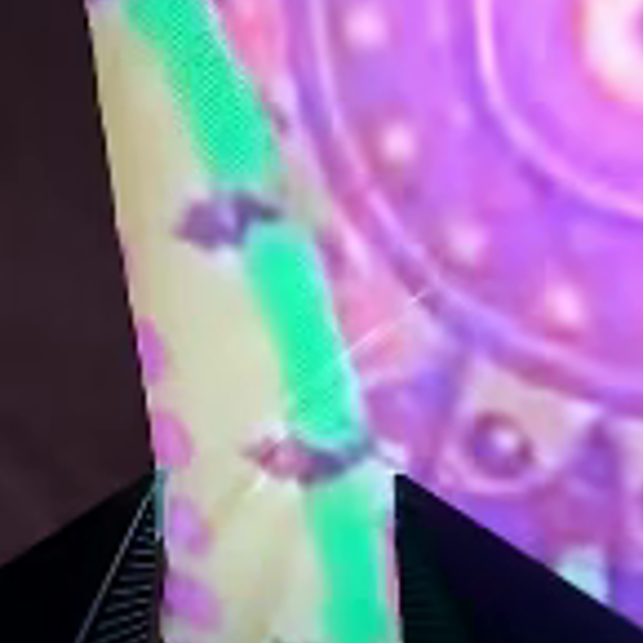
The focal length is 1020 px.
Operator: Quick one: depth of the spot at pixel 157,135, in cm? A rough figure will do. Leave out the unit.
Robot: 23
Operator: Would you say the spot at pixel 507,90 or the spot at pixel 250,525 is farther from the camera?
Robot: spot at pixel 250,525
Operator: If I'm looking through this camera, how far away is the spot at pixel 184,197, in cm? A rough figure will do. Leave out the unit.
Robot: 23
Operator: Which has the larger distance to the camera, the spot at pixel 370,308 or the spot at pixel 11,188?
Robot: spot at pixel 11,188
